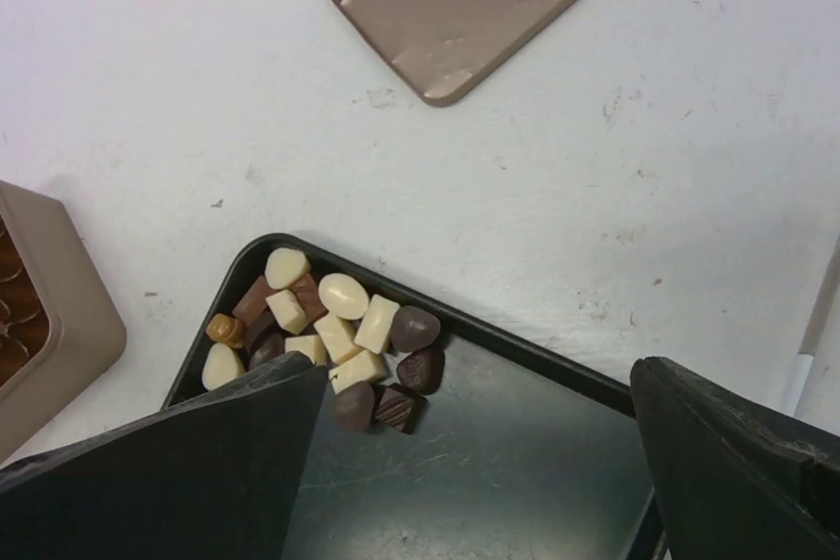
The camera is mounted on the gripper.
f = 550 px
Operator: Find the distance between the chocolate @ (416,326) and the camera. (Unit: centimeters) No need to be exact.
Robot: About 36 cm.
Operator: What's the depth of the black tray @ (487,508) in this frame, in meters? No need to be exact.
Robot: About 0.34 m.
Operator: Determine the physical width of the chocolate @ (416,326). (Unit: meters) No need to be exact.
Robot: About 0.03 m.
